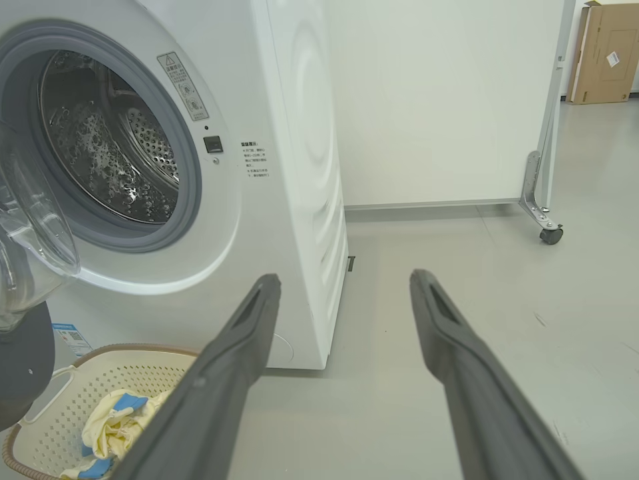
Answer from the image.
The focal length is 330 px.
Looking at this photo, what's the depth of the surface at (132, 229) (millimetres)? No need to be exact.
579 mm

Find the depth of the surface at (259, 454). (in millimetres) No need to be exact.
543 mm

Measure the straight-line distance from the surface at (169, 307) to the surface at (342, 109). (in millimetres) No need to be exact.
704 mm

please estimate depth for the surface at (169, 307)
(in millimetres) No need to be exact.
607 mm

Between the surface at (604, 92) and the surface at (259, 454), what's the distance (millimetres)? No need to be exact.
3204 mm

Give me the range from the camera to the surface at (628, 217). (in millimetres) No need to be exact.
958 mm

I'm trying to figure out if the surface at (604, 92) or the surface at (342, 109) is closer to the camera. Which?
the surface at (342, 109)

